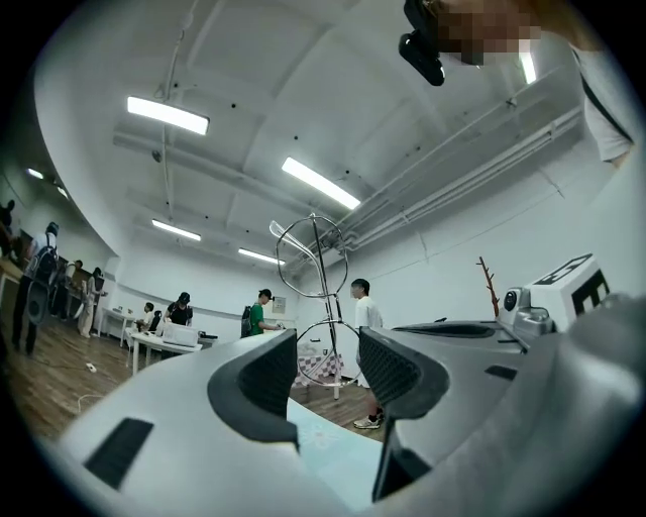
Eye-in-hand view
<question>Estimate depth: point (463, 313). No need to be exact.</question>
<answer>160 centimeters.</answer>
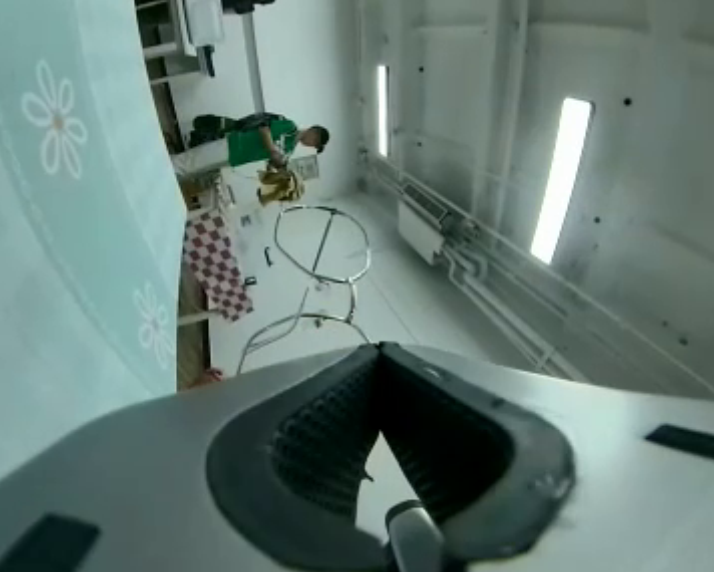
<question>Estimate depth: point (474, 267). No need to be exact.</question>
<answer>313 centimeters.</answer>
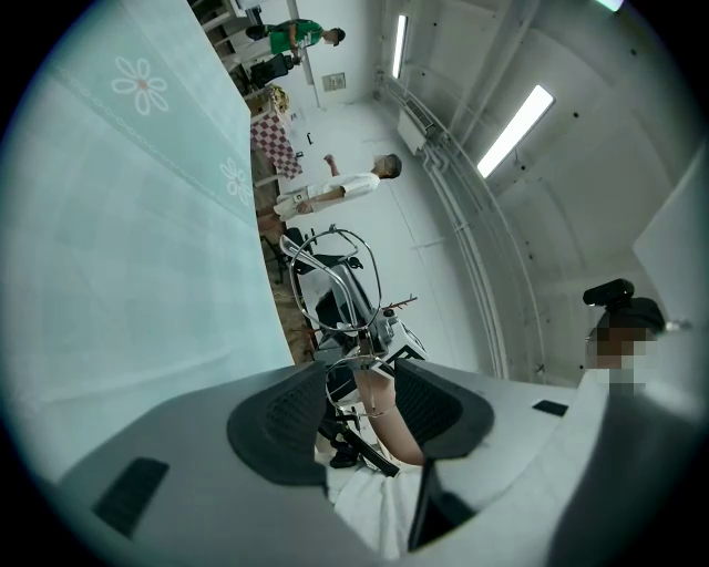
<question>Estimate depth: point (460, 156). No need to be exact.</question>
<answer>230 centimeters.</answer>
